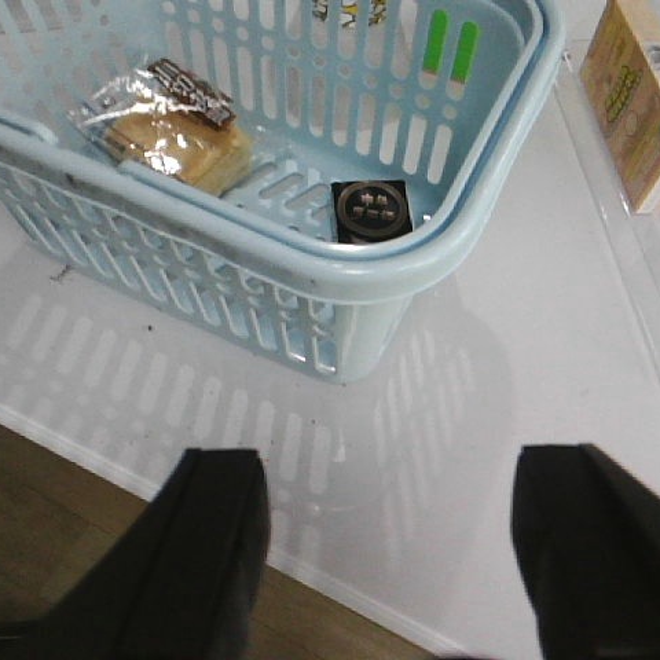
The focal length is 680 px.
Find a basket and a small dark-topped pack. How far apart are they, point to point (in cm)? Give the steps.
Basket: pixel (477, 228), depth: about 28.4 cm
Small dark-topped pack: pixel (373, 211), depth: about 46.5 cm
Gap in the image plane: about 5.7 cm
Depth gap = 46.5 - 28.4 = 18.1 cm
Distance = sqrt(gap in the image plane^2 + depth gap^2) = sqrt(5.7^2 + 18.1^2) = 19.0 cm
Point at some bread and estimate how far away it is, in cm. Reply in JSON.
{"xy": [165, 131], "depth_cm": 45.6}
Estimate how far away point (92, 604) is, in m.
0.077
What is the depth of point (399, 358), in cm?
45.0
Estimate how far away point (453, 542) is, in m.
0.394
